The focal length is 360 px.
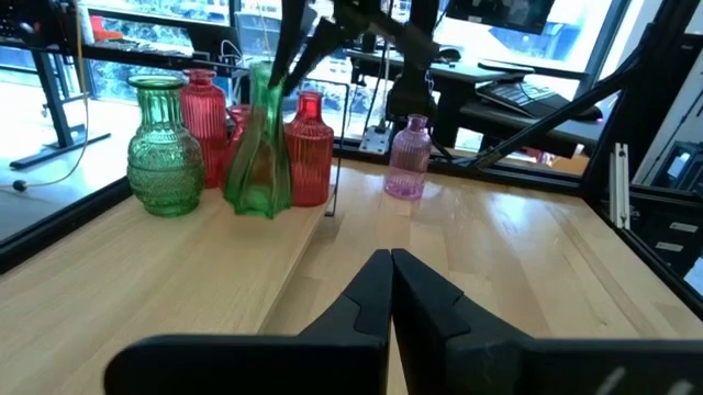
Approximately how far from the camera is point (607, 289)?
421mm

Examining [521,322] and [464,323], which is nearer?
[464,323]

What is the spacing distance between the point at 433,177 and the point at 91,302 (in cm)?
54.3

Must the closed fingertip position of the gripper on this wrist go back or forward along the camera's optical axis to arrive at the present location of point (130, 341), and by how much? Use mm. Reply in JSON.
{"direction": "forward", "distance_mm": 122}

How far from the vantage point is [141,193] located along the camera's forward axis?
350 millimetres

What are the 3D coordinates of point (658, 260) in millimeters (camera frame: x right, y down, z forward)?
(420, 82, 486)

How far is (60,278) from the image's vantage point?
0.898 ft

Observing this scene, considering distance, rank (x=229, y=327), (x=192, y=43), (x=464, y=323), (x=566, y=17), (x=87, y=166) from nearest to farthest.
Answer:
(x=464, y=323) → (x=229, y=327) → (x=192, y=43) → (x=87, y=166) → (x=566, y=17)

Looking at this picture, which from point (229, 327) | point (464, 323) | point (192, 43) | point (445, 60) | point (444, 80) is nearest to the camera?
point (464, 323)

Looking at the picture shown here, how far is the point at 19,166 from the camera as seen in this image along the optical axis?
7.015 feet

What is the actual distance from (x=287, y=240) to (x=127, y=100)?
352.1 cm

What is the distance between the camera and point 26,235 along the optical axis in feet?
1.181

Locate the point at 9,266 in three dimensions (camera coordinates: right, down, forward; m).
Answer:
(-0.325, 0.061, 0.331)

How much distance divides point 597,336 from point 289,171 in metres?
0.343

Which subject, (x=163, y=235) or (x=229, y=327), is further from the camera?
(x=163, y=235)

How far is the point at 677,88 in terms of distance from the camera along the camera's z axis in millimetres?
1297

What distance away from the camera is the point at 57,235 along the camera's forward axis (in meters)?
0.380

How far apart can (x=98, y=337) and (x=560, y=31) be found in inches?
149.95

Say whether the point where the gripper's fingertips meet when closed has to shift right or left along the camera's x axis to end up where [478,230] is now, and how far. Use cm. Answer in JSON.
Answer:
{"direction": "right", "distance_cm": 16.6}

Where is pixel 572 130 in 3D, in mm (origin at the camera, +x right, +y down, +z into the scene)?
(520, -170, 841)

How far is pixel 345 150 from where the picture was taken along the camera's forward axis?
69.2 cm

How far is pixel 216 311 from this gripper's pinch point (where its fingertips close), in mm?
201

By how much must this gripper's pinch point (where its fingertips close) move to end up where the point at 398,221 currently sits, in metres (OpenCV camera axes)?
(0.051, 0.009, 0.395)

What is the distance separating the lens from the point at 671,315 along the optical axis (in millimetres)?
392

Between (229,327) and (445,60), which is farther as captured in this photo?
(445,60)

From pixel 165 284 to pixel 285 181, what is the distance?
13.4 cm

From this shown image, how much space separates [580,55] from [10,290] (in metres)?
3.873
